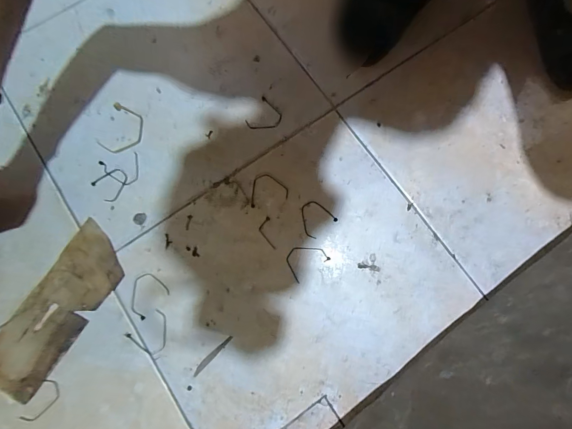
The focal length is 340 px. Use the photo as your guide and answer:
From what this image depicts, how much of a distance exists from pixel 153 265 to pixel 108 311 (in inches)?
3.18

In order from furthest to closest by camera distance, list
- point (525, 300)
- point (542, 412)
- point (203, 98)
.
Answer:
point (203, 98) > point (525, 300) > point (542, 412)

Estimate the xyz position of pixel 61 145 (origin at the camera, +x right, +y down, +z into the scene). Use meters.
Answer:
(-0.330, -0.104, 0.528)

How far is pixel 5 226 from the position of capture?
50.7 centimetres

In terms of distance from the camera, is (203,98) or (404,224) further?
(203,98)

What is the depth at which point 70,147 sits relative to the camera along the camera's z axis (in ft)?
1.721

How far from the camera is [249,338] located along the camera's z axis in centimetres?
45.3

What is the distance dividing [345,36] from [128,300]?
502 mm

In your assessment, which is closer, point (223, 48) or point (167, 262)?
point (167, 262)

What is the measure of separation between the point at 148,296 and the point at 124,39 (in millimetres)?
409

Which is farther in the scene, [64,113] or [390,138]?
[64,113]

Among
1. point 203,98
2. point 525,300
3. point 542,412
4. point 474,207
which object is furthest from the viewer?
point 203,98

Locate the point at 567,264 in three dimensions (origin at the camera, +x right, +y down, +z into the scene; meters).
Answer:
(0.303, 0.054, 0.350)

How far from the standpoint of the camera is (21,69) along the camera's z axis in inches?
21.29

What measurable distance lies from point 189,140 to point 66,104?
20.6 centimetres

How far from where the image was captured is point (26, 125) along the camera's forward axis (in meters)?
0.543

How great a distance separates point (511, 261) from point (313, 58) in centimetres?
41.4

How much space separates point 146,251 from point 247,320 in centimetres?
17.0

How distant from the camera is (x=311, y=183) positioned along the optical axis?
486 mm

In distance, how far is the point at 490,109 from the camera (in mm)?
496

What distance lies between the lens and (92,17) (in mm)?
577

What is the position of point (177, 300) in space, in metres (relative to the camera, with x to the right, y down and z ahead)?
(-0.143, 0.114, 0.472)

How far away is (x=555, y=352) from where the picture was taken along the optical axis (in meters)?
0.246
